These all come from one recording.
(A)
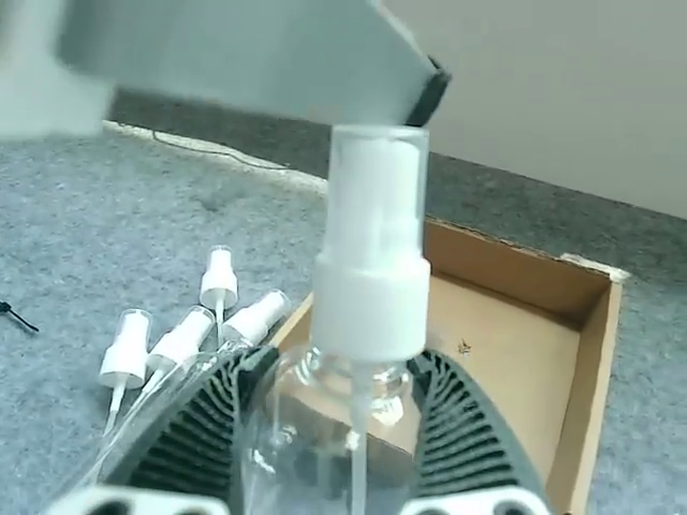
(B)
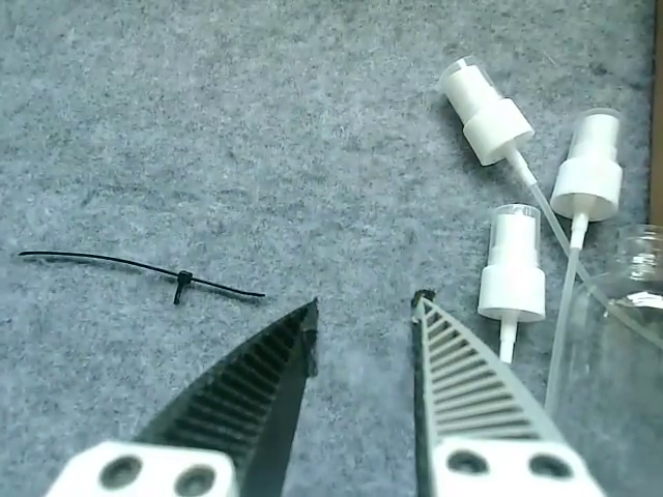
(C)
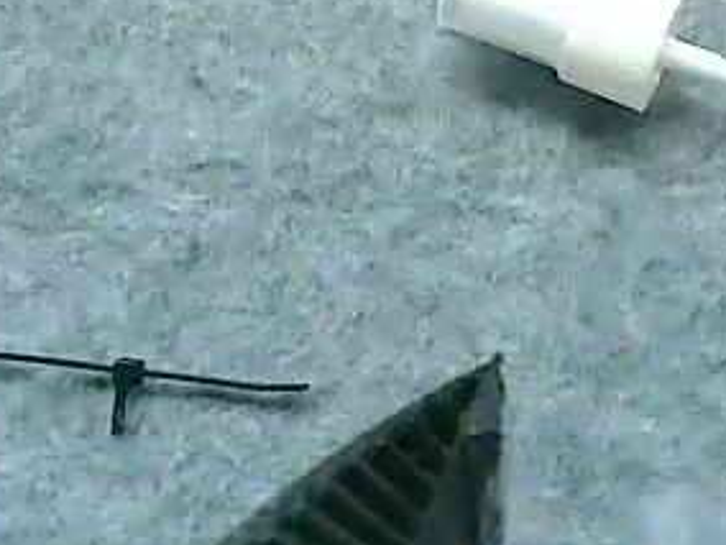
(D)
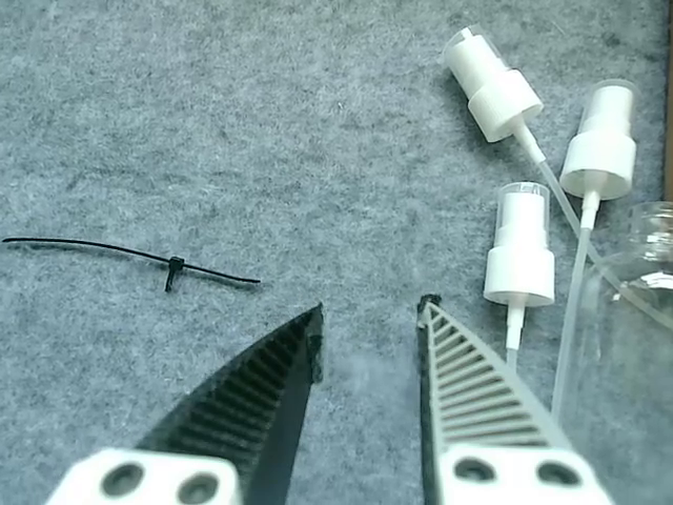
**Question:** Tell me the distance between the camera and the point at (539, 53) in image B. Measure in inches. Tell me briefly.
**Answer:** It's 8.2 inches away.

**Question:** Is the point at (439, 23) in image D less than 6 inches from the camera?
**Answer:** nope

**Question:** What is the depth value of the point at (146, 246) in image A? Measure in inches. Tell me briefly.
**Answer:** It's about 14.0 inches away.

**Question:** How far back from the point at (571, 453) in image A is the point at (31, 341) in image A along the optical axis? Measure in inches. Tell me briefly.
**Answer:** by 2.7 inches

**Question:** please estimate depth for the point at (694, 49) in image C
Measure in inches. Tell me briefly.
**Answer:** That's 7.7 inches.

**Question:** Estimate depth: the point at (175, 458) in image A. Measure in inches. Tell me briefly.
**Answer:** Close to 3.2 inches.

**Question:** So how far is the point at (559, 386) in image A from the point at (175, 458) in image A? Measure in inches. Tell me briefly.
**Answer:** approx 9.6 inches

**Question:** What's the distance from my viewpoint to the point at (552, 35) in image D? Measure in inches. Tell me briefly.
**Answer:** 7.8 inches or so.

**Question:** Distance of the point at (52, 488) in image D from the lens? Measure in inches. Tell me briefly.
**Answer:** I'd estimate 6.8 inches.

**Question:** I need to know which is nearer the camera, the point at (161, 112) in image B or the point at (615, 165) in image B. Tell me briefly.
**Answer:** The point at (615, 165) in image B, it seems.

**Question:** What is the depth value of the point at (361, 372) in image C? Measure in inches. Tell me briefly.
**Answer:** I'd estimate 8.4 inches.

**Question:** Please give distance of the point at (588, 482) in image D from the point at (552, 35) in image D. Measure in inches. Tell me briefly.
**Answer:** roughly 7.3 inches

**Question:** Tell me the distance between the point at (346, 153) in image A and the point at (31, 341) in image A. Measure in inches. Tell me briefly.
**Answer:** ~11.1 inches

